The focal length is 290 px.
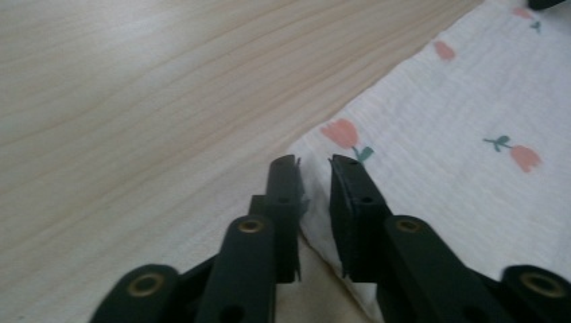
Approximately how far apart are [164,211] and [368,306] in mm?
75

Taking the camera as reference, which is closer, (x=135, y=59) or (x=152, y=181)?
(x=152, y=181)

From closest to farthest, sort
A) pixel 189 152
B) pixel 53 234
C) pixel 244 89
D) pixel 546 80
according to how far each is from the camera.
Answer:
pixel 53 234
pixel 189 152
pixel 244 89
pixel 546 80

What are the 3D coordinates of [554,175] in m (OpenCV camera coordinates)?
(0.136, 0.007, 0.147)

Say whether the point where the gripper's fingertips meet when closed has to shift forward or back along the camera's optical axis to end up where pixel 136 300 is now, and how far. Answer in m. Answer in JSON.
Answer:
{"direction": "back", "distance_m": 0.064}

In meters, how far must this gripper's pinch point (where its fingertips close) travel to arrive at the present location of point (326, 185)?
0.012

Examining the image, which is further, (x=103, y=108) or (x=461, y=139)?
(x=461, y=139)

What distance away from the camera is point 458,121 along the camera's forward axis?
0.152 meters

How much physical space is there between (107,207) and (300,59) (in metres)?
0.110

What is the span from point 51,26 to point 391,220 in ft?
0.534

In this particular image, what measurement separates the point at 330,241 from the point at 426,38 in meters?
0.154

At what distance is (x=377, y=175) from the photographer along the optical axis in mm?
126

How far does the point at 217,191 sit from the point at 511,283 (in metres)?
0.088

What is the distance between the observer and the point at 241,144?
0.121 metres

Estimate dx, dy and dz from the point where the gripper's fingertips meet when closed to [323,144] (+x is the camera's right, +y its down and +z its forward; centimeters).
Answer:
(0.7, -1.5, 1.2)

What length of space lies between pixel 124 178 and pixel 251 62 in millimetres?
79

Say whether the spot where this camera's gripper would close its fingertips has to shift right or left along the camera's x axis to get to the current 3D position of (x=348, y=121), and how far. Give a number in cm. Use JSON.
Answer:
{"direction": "right", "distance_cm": 2.0}

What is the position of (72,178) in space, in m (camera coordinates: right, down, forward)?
(-0.075, 0.006, 0.102)

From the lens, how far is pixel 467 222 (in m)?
0.124

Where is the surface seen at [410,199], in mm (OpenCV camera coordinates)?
(53, 16, 124)

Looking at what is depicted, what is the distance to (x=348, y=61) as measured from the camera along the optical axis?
157 millimetres

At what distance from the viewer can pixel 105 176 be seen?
0.104 m

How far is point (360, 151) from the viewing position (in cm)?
13.1

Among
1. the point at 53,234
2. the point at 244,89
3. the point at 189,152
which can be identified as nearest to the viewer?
the point at 53,234

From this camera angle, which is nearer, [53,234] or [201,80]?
[53,234]

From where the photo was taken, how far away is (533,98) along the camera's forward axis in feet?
0.566

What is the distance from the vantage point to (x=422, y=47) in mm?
176
